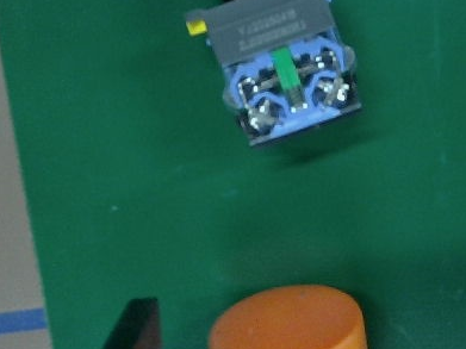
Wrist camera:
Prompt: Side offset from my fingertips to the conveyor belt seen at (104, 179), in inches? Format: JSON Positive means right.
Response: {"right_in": -2.6}

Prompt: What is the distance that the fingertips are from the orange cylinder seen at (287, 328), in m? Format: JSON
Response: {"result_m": 0.012}

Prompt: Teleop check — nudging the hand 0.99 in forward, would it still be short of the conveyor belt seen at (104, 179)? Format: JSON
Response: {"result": false}

